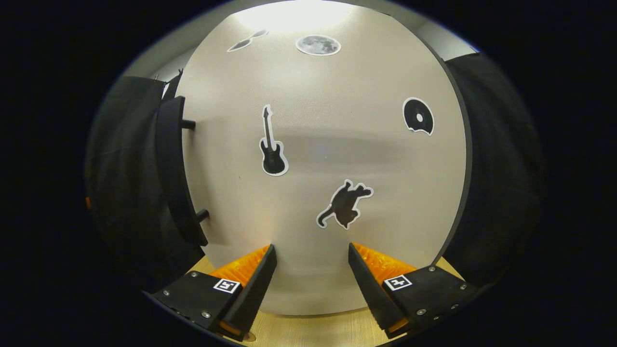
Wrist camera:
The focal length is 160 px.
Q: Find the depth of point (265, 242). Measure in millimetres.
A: 142 millimetres
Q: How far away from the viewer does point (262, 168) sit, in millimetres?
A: 126 millimetres
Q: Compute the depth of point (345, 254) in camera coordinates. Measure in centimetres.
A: 15.1 centimetres
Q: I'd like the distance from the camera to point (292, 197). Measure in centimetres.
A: 13.3 centimetres
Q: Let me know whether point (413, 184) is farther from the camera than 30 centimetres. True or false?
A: false
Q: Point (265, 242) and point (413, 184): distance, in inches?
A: 6.7 inches
